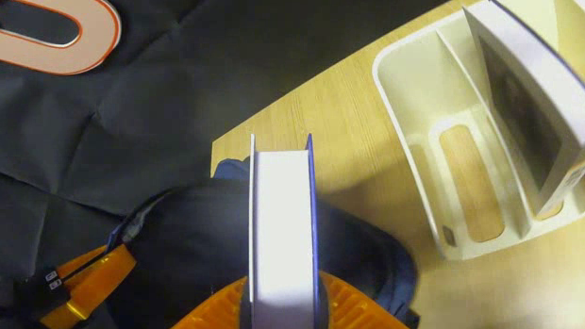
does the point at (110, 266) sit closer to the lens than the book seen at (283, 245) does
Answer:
No
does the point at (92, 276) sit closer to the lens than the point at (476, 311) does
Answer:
Yes
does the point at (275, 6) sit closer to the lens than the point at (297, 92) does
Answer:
Yes
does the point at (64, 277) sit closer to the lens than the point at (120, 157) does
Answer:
Yes
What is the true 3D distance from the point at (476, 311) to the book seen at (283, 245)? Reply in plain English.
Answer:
That's roughly 13.2 inches.
